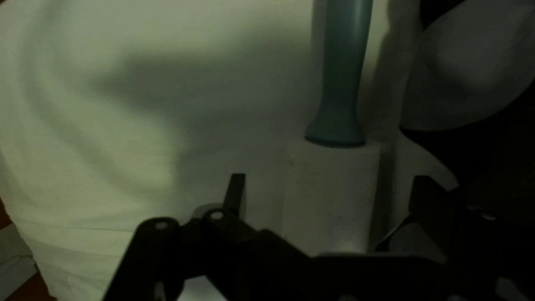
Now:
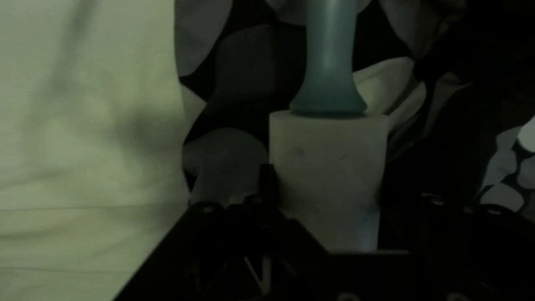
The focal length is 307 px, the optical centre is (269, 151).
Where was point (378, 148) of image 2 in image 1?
moved
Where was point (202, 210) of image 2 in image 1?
on the gripper
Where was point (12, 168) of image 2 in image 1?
[145, 210]
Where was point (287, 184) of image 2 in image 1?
moved
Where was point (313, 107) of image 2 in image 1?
moved
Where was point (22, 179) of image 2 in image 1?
hidden
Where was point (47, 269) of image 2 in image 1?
out of view
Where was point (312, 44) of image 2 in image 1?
moved
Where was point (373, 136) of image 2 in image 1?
moved
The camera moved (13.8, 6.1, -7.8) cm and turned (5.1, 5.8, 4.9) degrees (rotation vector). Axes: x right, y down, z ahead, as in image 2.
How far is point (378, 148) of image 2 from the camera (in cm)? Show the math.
Match in image 1: it moved, so can't triangulate
Depth ≈ 14.0 cm
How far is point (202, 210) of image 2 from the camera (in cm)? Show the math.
Match in image 1: it moves with the camera, so can't triangulate
Depth ≈ 11.4 cm
